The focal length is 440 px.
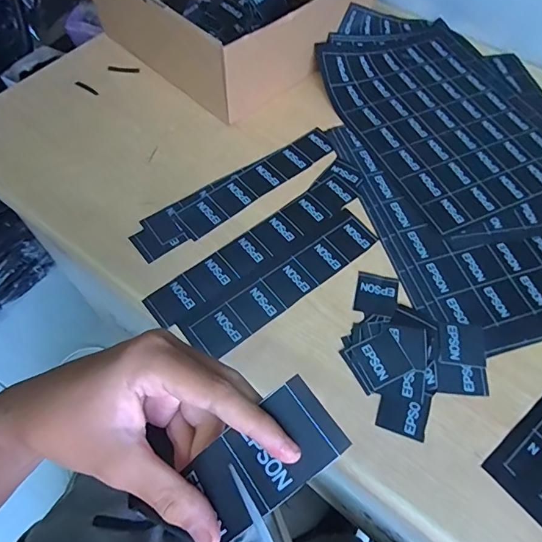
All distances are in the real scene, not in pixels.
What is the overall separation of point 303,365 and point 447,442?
0.423 feet

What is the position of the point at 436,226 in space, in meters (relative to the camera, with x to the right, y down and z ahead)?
(0.172, -0.046, 0.450)

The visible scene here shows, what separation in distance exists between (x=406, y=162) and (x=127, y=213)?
0.31m

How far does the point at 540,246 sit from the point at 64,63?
1.991ft

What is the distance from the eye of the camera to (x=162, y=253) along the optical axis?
431mm

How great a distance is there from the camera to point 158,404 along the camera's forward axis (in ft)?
0.76

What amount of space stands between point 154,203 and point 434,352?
31.3 cm

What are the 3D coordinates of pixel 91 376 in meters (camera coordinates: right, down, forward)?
(-0.084, 0.049, 0.204)

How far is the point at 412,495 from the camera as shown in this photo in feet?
1.07

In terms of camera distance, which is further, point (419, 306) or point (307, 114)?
point (307, 114)

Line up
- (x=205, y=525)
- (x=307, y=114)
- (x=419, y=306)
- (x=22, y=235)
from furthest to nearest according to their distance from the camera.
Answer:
(x=22, y=235), (x=307, y=114), (x=419, y=306), (x=205, y=525)

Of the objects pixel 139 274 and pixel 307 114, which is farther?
pixel 307 114

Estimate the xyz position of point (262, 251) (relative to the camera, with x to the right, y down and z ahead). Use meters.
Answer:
(-0.009, -0.020, 0.435)

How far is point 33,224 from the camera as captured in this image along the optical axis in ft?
1.48

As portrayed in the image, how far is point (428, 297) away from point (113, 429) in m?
0.30

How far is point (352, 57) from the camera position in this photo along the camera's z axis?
569 millimetres

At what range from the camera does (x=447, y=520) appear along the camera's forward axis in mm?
315

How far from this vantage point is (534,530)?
31.0 centimetres

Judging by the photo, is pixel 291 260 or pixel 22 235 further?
pixel 22 235

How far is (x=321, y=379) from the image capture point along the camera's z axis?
0.37 m

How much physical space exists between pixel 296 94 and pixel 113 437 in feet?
1.54

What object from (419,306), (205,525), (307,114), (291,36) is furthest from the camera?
(307,114)

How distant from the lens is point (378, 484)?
33.2 centimetres
